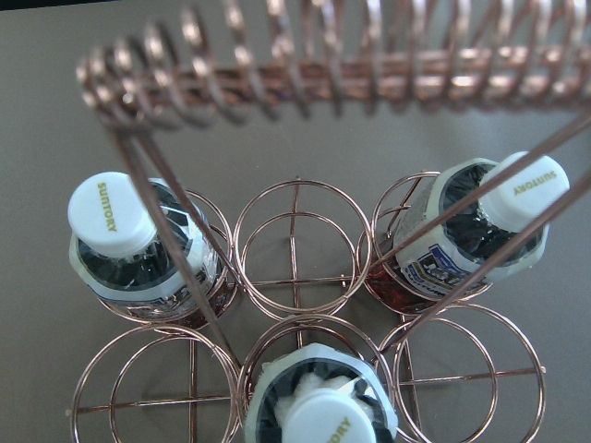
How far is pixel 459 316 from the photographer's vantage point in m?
0.368

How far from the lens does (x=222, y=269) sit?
0.260 m

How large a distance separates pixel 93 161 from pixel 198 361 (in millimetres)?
210

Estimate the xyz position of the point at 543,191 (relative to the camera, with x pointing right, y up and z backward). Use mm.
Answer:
(100, 13, -173)

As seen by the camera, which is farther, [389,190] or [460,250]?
[389,190]

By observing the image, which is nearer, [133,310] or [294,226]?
[133,310]

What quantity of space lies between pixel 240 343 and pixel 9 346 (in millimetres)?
183

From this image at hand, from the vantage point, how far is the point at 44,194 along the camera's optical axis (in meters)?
0.387

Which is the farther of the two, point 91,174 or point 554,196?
point 91,174

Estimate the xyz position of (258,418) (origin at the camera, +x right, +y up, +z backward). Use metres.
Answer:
(-0.015, -0.075, -0.165)

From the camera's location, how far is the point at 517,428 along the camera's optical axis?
338mm

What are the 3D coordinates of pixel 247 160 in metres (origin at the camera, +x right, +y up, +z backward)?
(-0.046, 0.061, -0.410)

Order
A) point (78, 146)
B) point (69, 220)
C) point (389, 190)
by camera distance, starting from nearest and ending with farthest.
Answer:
point (69, 220), point (389, 190), point (78, 146)

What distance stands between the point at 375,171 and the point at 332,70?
14.28 inches

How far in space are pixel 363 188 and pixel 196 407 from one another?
236 millimetres

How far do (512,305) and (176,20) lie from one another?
0.439 m

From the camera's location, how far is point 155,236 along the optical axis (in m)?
0.178

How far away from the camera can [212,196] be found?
0.395 metres

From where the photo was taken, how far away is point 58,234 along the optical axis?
1.229ft

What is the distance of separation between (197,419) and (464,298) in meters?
0.217

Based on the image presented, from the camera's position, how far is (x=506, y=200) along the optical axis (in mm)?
172

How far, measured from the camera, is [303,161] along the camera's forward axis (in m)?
0.411

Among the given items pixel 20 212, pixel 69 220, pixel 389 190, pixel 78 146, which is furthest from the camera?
pixel 78 146
